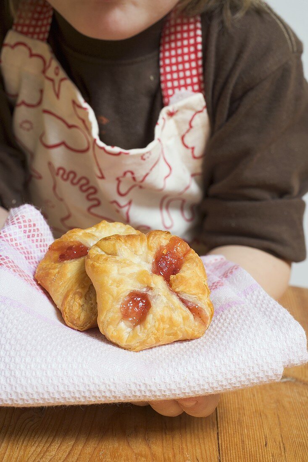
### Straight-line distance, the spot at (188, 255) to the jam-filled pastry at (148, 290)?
Around 0.044 m, point to point.

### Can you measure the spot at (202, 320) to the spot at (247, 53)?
Estimated: 0.288 m.

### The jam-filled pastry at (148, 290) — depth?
It's 0.485 m away.

